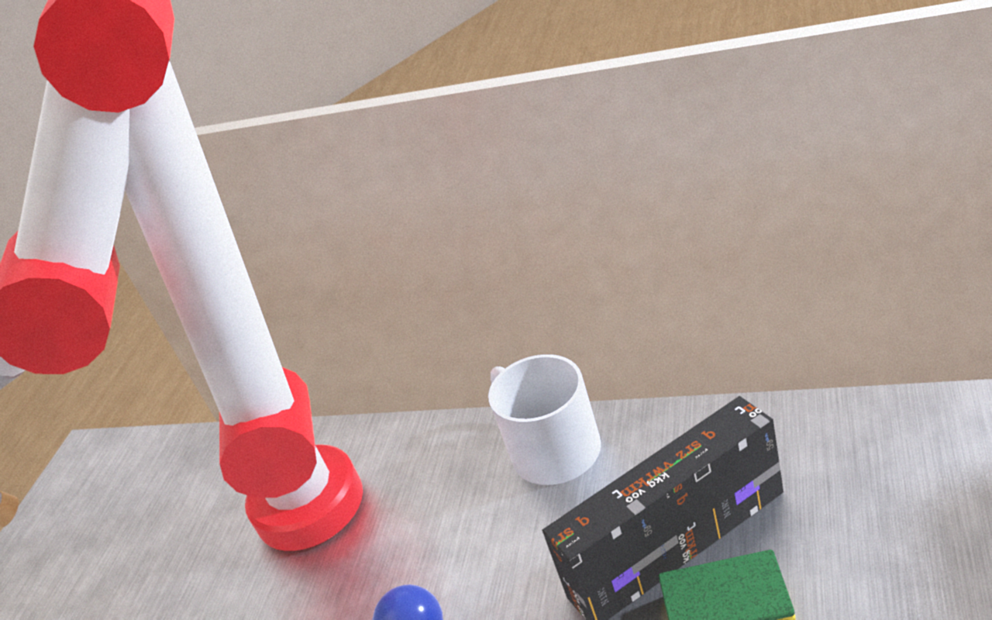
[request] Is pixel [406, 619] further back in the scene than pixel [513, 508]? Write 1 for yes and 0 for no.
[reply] 0
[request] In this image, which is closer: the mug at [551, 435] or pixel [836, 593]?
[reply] Pixel [836, 593].
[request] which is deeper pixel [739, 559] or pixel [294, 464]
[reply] Pixel [294, 464].
